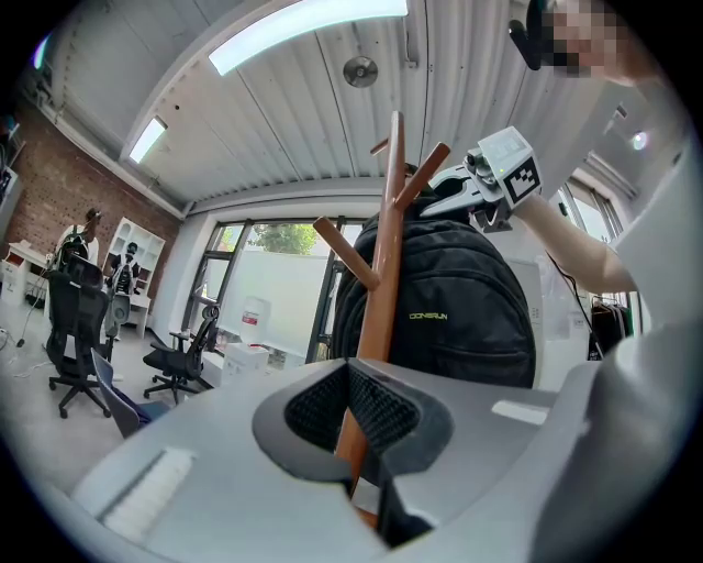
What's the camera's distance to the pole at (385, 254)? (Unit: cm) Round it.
19 centimeters.
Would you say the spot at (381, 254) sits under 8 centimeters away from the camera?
No.
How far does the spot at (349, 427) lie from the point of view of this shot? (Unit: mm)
149 millimeters.
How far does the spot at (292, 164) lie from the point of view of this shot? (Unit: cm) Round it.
183 centimeters.
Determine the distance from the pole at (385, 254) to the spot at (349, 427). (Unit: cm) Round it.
20 centimeters.
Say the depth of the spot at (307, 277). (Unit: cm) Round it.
209 centimeters.
